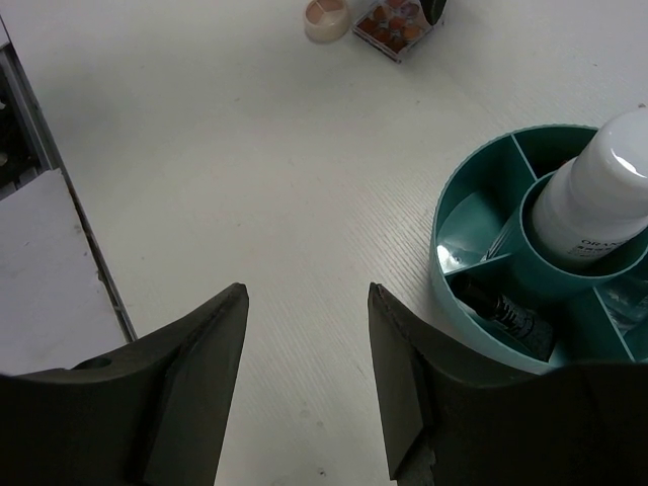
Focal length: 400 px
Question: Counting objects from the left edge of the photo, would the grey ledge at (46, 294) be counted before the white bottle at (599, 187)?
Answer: yes

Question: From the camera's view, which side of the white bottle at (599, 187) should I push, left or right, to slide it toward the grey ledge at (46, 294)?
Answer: right

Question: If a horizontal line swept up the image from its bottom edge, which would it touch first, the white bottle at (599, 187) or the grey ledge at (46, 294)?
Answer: the grey ledge

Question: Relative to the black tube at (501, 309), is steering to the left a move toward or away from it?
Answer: away from

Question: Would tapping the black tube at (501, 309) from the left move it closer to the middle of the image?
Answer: no

